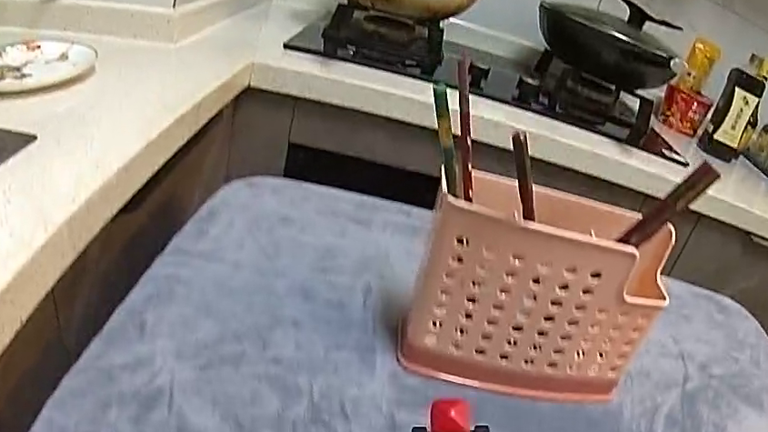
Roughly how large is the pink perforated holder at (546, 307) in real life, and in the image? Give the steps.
Real size ≈ 15.6 cm
Edges: (514, 394), (564, 194)
Size in the image = sqrt((564 - 514)^2 + (394 - 194)^2) = 206 px
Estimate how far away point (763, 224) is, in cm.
91.2
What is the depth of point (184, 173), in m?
0.59
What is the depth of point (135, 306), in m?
0.38
